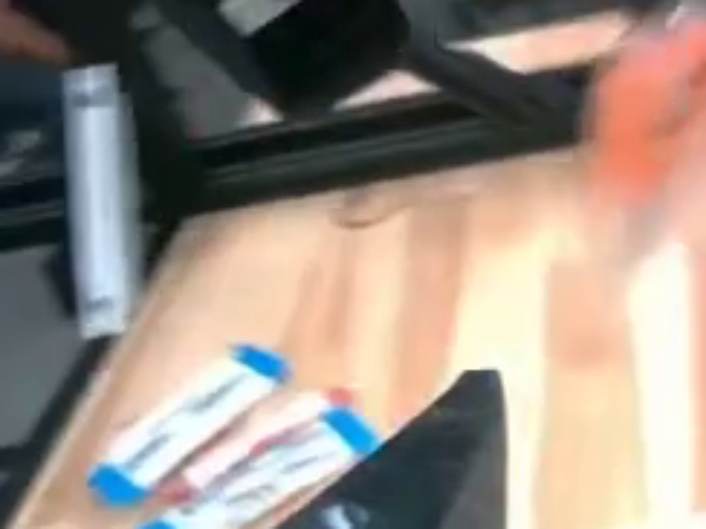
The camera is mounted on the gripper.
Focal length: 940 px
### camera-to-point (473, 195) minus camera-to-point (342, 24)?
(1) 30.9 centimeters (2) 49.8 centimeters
1

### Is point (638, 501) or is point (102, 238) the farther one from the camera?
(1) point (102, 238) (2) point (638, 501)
1

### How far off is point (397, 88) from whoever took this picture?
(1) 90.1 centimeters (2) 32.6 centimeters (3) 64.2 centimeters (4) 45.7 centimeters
3

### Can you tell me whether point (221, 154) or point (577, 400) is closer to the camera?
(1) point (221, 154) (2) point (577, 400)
2

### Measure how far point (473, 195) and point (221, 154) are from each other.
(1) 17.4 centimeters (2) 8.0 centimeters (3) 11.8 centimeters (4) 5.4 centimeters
1

